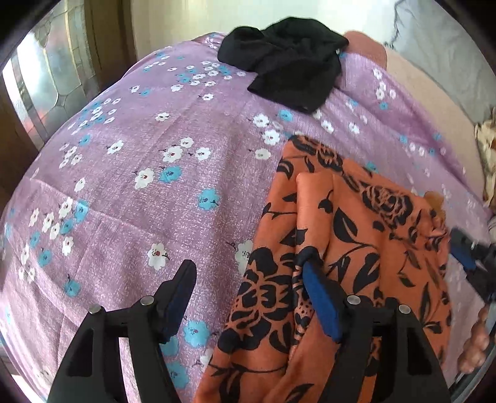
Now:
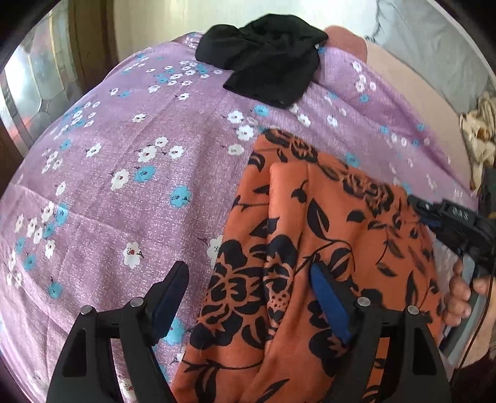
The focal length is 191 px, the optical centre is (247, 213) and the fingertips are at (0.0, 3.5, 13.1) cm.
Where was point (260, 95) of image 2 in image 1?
[285, 99]
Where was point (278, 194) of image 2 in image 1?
[306, 204]
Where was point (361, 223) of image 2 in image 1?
[383, 233]
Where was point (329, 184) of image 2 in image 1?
[352, 194]
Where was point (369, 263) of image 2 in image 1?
[392, 273]
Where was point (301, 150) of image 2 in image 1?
[327, 158]
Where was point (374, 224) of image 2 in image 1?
[393, 235]
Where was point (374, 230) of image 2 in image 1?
[394, 241]
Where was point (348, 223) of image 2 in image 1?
[373, 232]
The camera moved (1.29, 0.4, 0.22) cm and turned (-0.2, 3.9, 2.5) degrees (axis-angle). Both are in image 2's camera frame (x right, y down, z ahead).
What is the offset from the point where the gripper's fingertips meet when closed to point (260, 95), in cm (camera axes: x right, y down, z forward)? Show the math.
In image 1: (285, 99)
Lens distortion: too large to triangulate
Depth by eye ≈ 26.7 cm
Right of the camera ≈ 2.2 cm
Down from the camera ≈ -19.2 cm
From the fingertips = (right, down, depth) - fingertips = (2.2, -19.2, 26.7) - (0.0, 3.5, 13.1) = (2.2, -22.7, 13.6) cm
If I closed now, would that point be between the fingertips? no
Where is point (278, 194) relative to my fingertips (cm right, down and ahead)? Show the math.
In image 1: (306, 204)
Lens distortion: too large to triangulate
Depth by eye ≈ 12.9 cm
Right of the camera = (x - centre x) * depth / focal length = (278 - 247) * 12.9 / 191 = 2.1 cm
Down from the camera = (y - centre y) * depth / focal length = (194 - 213) * 12.9 / 191 = -1.3 cm
From the fingertips = (right, down, depth) - fingertips = (2.1, -1.3, 12.9) - (0.0, 3.5, 13.1) = (2.1, -4.8, -0.2) cm
If I closed now, would that point be between the fingertips? no
